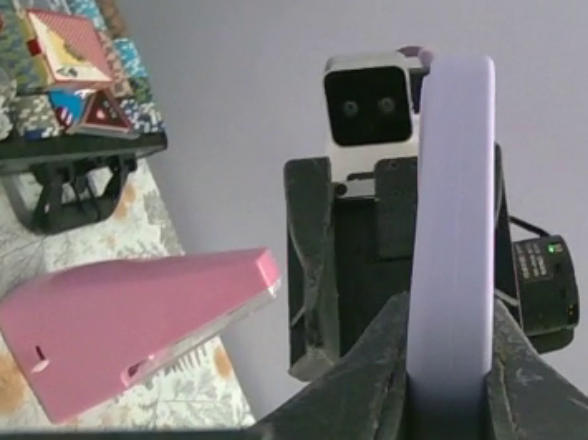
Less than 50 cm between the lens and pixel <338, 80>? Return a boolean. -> true
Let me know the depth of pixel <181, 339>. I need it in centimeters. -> Close to 59.2 cm.
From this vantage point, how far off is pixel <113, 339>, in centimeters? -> Estimated at 59.7 cm.
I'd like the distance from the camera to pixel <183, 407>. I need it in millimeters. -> Depth: 802 mm.
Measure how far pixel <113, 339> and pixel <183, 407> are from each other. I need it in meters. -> Just about 0.232 m.
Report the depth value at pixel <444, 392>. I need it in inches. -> Around 4.0 in.
